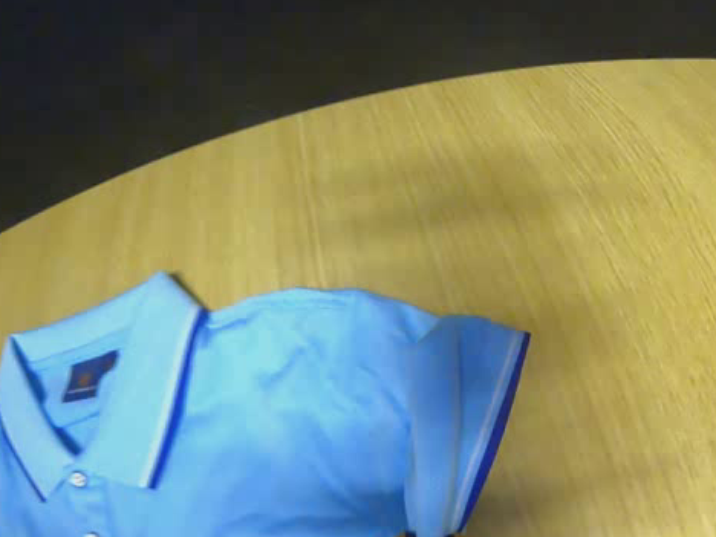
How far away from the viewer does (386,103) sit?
1.065 feet

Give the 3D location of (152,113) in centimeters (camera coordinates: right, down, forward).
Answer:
(-14.9, -12.9, 31.5)

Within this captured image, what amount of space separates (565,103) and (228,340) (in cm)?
26.6

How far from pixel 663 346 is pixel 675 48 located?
299 millimetres

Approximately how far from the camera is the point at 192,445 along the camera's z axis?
20.7 cm

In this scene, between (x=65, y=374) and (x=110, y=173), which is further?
(x=110, y=173)

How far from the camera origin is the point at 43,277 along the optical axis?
315 mm

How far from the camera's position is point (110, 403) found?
0.226 meters

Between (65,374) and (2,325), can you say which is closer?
(65,374)

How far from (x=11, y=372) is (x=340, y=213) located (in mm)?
246

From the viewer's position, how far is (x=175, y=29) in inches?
9.95

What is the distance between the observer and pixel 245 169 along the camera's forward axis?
31.7 centimetres

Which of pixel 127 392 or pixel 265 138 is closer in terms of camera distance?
pixel 127 392

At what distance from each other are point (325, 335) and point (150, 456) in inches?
4.26

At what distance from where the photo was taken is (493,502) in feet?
0.536

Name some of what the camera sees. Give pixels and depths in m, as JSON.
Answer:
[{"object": "shirt", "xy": [204, 471], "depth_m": 0.197}]

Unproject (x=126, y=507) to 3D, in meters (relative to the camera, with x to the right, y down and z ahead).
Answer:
(-0.116, 0.123, 0.190)

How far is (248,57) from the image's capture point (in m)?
0.292
